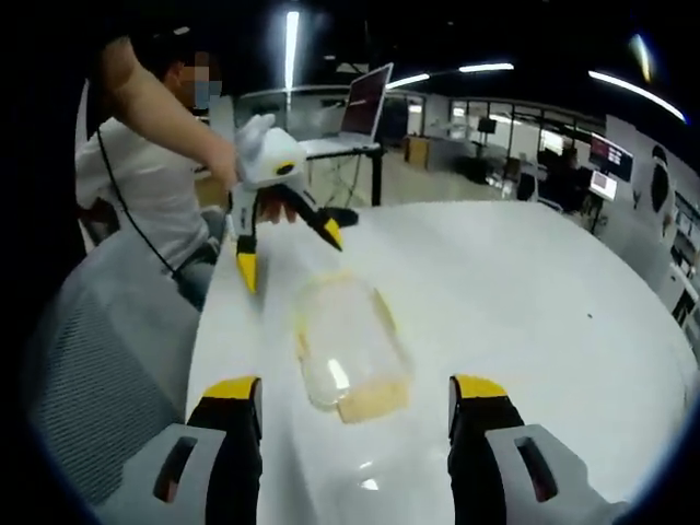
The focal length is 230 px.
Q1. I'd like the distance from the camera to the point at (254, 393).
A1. Roughly 8.8 centimetres.

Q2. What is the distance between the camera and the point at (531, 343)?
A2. Roughly 21.9 centimetres.

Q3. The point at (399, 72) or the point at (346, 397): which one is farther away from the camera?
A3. The point at (399, 72).

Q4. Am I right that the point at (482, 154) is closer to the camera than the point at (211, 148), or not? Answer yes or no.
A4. No.

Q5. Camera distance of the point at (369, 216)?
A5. Roughly 52.8 centimetres.

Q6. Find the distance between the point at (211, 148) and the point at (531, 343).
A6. Roughly 49.4 centimetres.

